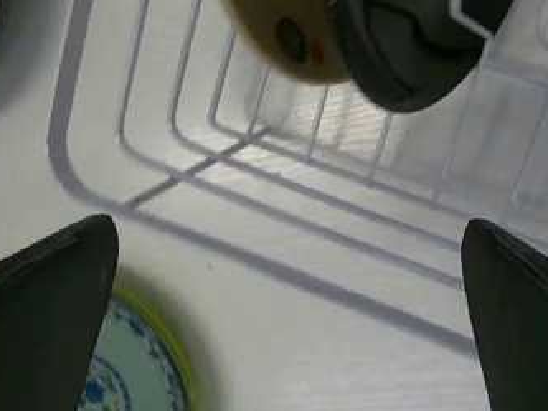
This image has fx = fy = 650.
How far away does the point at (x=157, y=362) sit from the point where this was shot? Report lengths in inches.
Somewhere near 13.9 in.

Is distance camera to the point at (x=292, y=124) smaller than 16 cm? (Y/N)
N.

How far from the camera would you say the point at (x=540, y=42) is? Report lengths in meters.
Roughly 0.262 m.

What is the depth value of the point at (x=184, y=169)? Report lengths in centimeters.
Estimated at 33.9 cm.

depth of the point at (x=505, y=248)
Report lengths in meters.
Depth: 0.119 m.

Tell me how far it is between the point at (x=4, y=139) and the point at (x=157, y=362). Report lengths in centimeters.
It's about 15.4 cm.

